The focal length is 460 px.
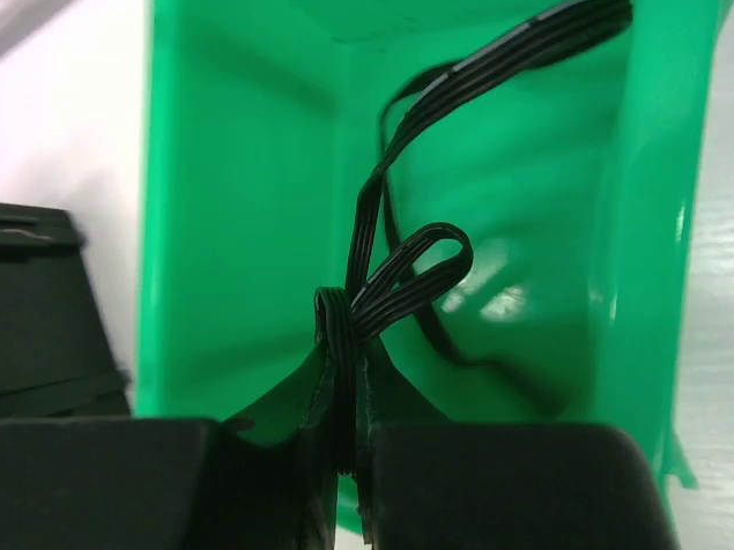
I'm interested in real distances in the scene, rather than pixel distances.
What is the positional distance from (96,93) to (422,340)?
9.46 inches

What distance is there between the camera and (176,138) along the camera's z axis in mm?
127

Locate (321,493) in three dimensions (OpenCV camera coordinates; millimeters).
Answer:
(-6, 31, 65)

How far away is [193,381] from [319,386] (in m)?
0.065

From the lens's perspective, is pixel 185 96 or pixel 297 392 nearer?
pixel 297 392

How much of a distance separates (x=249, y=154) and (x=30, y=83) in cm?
25.4

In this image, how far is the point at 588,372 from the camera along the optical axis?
0.455 ft

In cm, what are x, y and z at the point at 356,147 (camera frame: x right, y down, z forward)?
(-0.4, -4.9, 17.6)

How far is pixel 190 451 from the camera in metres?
0.032

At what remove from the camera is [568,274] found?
0.461 ft

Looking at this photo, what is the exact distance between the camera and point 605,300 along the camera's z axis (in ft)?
0.436

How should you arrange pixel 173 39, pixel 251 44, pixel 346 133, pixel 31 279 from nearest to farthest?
pixel 173 39 → pixel 251 44 → pixel 346 133 → pixel 31 279

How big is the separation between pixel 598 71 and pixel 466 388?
0.353 ft

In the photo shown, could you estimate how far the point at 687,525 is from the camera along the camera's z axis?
12.7 centimetres

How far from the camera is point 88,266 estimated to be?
0.271 meters

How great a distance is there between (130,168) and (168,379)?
16.2cm

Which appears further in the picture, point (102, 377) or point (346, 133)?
point (102, 377)

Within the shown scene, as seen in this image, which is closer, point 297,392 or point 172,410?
point 297,392

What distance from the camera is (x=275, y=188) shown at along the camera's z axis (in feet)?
0.524

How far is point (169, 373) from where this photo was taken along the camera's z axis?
13.4 centimetres

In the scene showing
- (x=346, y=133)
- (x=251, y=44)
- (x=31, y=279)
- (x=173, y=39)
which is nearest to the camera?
(x=173, y=39)

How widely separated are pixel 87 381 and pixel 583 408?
230 mm

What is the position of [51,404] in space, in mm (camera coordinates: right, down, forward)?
(-149, 61, 213)
